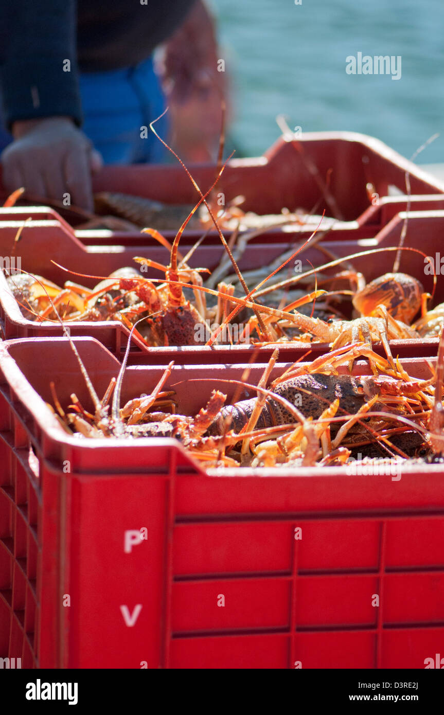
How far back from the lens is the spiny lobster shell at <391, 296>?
1.22m

